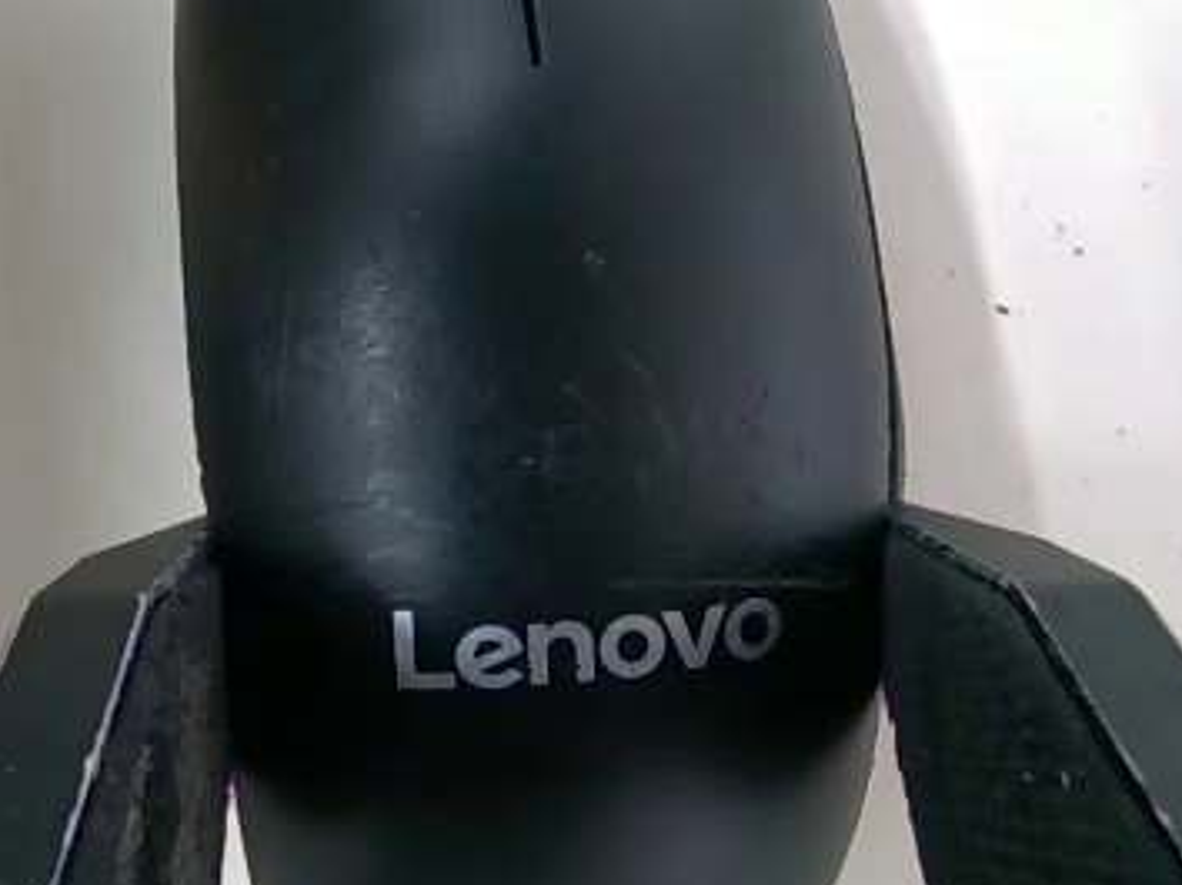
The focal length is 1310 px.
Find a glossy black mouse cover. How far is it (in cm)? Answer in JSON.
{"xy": [542, 392], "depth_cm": 8.7}
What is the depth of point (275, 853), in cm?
9.5
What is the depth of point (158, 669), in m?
0.07
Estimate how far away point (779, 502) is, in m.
0.09
